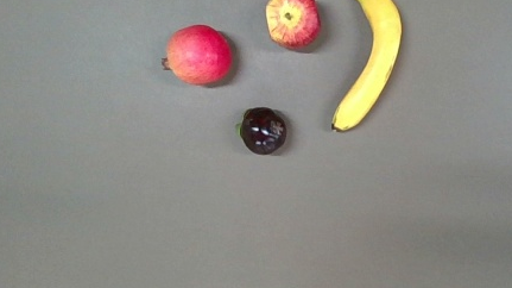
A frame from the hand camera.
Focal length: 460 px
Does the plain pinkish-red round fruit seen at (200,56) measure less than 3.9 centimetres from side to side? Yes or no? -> No.
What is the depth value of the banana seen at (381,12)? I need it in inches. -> 22 inches.
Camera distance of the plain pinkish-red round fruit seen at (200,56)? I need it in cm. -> 56 centimetres.
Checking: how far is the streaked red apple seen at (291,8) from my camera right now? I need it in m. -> 0.55 metres.
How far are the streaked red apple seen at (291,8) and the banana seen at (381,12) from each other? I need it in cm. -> 11 centimetres.
